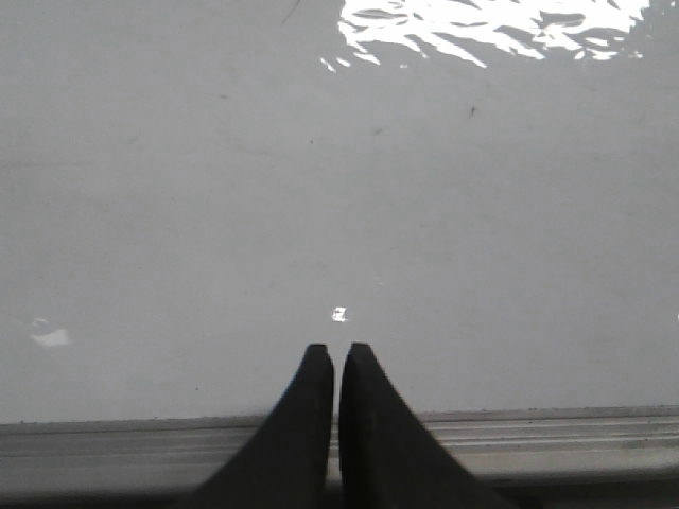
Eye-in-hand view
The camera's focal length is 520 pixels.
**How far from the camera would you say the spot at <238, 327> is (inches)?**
5.7

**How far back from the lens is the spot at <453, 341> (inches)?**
5.8

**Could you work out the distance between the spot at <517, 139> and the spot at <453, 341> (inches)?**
2.5

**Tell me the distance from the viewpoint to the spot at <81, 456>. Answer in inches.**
5.4

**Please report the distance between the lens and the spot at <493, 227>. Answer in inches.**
6.1

